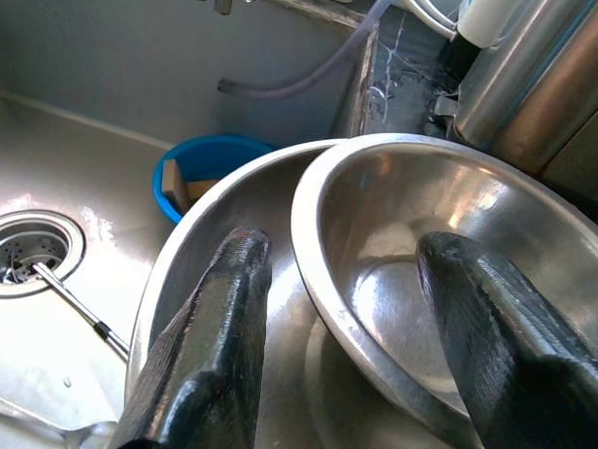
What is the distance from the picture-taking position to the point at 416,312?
0.478ft

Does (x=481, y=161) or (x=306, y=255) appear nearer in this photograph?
(x=306, y=255)

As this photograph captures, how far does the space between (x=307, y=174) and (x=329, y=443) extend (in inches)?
3.33

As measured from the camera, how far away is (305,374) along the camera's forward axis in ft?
0.448

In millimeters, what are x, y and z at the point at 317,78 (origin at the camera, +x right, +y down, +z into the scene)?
(19, -150, 396)

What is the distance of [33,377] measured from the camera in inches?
12.39

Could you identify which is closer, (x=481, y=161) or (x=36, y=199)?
(x=481, y=161)

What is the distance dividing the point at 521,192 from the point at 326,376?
0.105 meters

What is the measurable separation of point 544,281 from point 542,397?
0.362ft

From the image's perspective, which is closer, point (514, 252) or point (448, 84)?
point (514, 252)

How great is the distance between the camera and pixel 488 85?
20.9 cm

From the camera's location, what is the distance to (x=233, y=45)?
15.64 inches

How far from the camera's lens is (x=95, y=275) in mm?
389

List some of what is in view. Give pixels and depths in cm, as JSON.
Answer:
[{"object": "larger steel bowl", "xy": [291, 325], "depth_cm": 14.2}, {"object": "small shiny steel bowl", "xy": [385, 271], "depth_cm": 15.5}]

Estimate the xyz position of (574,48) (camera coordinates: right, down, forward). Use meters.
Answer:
(0.124, -0.080, 0.172)

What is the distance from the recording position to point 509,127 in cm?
20.5

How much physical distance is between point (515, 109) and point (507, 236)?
0.082 metres

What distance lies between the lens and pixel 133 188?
18.46 inches
